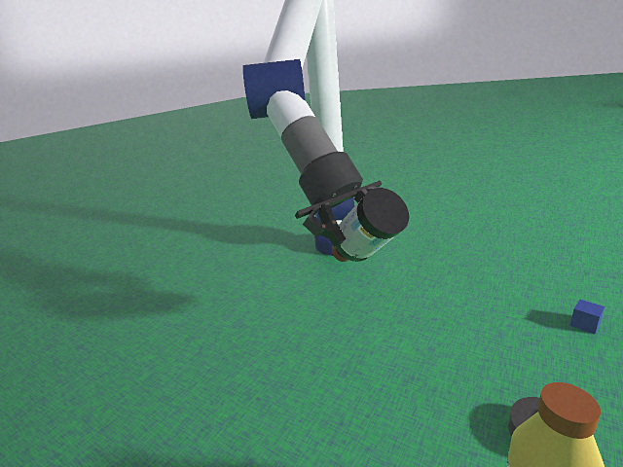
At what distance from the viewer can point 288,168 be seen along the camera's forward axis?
1.48m

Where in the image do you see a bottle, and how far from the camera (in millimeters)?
(371, 225), 396 millimeters

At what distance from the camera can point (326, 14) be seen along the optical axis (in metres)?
0.61

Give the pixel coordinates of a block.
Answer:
[587, 316]

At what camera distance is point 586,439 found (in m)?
0.22

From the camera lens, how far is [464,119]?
210.2 centimetres

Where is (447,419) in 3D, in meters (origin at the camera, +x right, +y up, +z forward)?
(0.147, -0.201, 0.403)

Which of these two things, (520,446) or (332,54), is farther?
(332,54)

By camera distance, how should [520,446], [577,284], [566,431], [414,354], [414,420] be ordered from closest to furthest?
[566,431] < [520,446] < [414,420] < [414,354] < [577,284]

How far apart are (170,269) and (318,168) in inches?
19.01

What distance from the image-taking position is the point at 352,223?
42.2 cm

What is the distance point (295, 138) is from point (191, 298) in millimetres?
373

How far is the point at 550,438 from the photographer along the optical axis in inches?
8.98

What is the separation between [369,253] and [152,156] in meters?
1.89

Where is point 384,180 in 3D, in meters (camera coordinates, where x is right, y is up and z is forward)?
(0.238, 0.172, 1.208)

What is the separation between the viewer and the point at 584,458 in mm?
221

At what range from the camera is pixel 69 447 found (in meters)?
0.42

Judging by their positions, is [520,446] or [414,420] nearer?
[520,446]

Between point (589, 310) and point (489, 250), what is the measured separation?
9.53 inches
